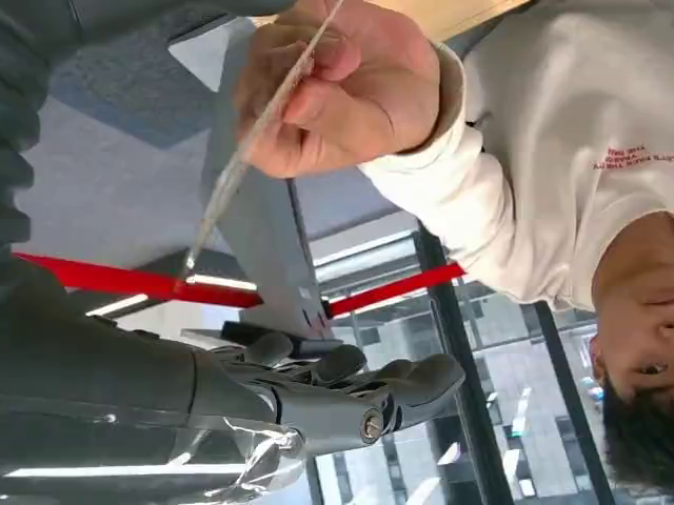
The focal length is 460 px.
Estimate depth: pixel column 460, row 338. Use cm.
321.1 centimeters

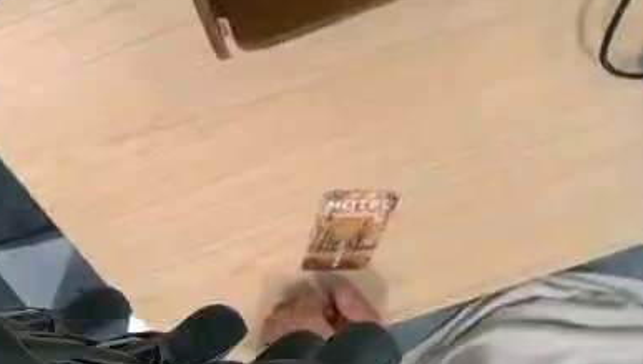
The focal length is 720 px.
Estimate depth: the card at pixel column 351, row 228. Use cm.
53.7 centimeters

